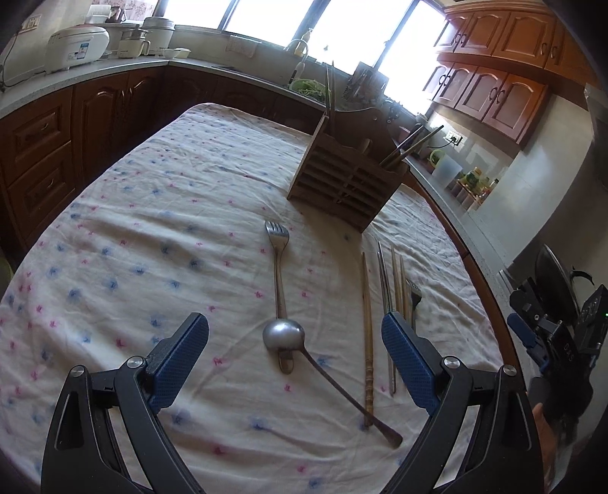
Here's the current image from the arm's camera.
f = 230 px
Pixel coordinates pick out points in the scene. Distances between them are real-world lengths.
the spot at (390, 418) distance from the spot at (322, 122) - 35.4 centimeters
depth of the spot at (142, 234) - 19.6 centimeters
estimated depth of the spot at (390, 418) - 16.8 centimeters
the spot at (154, 136) vs the spot at (322, 122) nearer - the spot at (322, 122)
